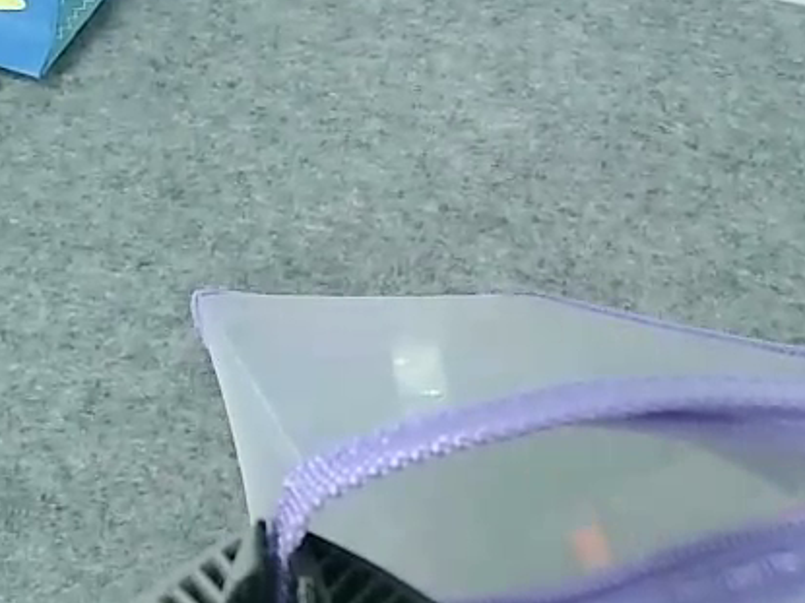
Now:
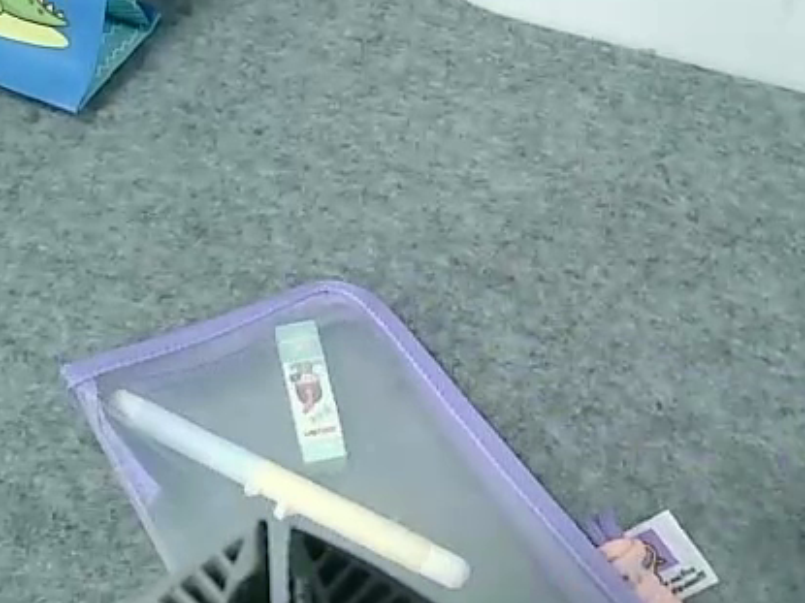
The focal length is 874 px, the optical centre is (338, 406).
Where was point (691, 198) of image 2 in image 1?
[689, 124]
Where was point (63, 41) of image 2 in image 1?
[19, 3]
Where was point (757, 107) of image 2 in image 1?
[754, 24]
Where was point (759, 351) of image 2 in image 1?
[768, 280]
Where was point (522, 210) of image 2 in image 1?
[512, 148]
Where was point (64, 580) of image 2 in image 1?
[57, 563]
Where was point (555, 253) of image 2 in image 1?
[549, 191]
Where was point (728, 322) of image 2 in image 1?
[734, 252]
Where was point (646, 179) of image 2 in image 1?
[641, 107]
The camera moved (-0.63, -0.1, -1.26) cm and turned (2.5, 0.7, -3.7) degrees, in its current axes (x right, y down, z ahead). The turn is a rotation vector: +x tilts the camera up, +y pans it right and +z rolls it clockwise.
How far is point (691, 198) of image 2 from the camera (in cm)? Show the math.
Match in image 1: (689, 124)
Lens distortion: small
With the camera's turn undone = (689, 124) rotated by (-2.5, -0.7, 3.7) degrees = (688, 189)
Parallax in y = 189 − 198 = -9 px, too small to triangulate
Depth by eye ≈ 40.5 cm
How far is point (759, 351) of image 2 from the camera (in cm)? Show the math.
Match in image 1: (768, 280)
Lens distortion: small
With the camera's turn undone = (768, 280) rotated by (-2.5, -0.7, 3.7) degrees = (759, 347)
Parallax in y = 347 − 351 = -4 px, too small to triangulate
Depth by eye ≈ 36.4 cm
